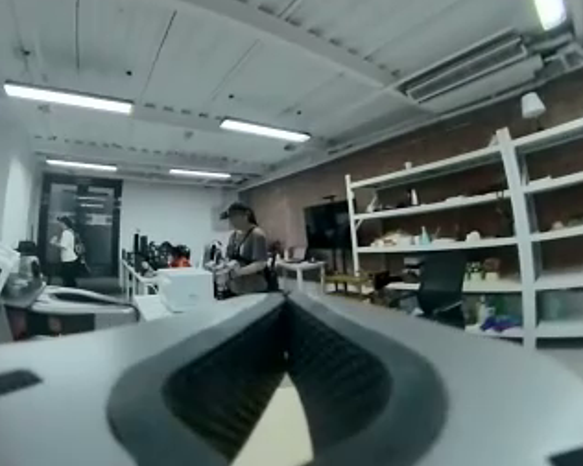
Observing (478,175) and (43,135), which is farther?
(43,135)

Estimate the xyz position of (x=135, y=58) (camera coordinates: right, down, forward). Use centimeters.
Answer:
(-144.3, -150.1, 196.3)

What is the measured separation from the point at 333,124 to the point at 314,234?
1.827 meters

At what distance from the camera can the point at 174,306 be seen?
5.911 ft

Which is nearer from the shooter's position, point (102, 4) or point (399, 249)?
point (102, 4)

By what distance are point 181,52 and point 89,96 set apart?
0.916 meters

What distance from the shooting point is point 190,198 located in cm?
528.7

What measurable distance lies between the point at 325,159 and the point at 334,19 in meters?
2.914

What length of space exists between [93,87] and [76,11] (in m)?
1.199

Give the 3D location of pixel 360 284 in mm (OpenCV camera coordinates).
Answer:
(829, 641, 3419)

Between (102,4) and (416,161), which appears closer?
(102,4)

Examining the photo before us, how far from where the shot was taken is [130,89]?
248.2 centimetres

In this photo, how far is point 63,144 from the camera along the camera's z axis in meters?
3.775

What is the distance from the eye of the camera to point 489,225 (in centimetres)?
271.4

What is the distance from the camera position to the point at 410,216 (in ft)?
11.441

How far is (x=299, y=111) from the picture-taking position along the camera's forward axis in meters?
3.353

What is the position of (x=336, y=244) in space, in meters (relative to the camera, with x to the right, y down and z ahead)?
(0.676, 0.177, 4.240)

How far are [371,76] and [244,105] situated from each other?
160.2 cm

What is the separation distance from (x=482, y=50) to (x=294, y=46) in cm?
172.0

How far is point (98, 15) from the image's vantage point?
1.374 metres

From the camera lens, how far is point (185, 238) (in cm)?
524.7

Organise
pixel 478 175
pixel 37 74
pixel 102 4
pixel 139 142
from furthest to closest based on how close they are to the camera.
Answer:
pixel 139 142 > pixel 478 175 > pixel 37 74 > pixel 102 4

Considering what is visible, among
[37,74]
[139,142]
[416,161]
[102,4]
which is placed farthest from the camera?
[139,142]
